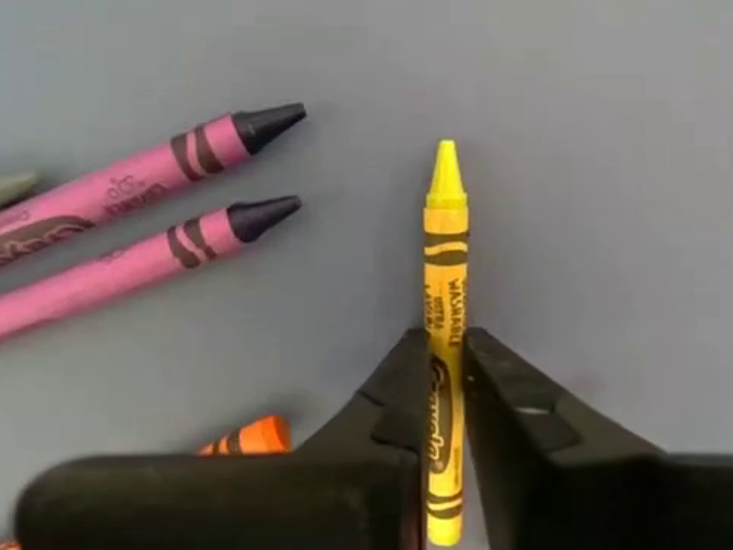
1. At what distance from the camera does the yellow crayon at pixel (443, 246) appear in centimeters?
9.6 centimetres
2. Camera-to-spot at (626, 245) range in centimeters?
10.5 centimetres
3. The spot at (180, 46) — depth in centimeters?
9.2 centimetres
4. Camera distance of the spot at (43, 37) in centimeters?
9.0 centimetres
